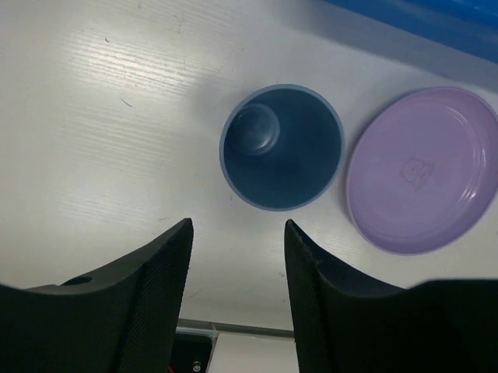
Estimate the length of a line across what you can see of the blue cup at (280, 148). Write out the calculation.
Actual span ≈ 8.6 cm
Edge pixels: (272, 211), (289, 84)
Span in pixels = √((289 − 272)² + (211 − 84)²) = 128 px
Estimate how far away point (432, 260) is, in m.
0.41
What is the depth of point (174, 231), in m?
0.12
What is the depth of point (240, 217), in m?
0.35
